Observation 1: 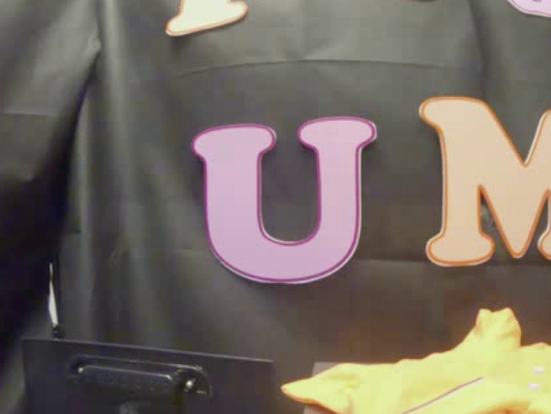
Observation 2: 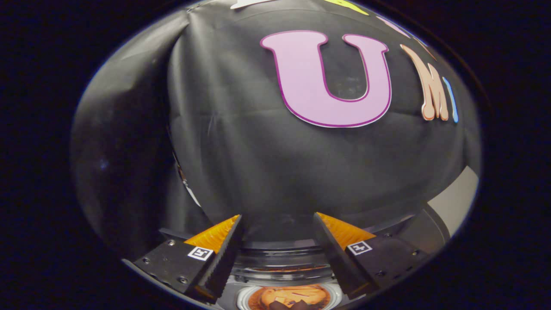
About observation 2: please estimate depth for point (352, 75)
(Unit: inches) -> 9.2 inches.
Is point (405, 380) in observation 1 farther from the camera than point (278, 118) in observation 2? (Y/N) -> N.
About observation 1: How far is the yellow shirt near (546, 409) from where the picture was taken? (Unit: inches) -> 7.0 inches.
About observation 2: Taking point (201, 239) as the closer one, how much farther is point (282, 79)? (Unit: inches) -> 7.3 inches.
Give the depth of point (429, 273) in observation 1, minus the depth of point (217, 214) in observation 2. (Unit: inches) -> 12.3 inches.
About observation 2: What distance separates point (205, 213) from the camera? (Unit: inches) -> 12.7 inches.
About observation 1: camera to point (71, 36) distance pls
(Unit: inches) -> 27.3 inches.
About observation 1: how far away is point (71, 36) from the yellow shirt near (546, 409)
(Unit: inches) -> 35.7 inches.
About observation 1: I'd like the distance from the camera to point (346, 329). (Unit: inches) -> 26.1 inches.
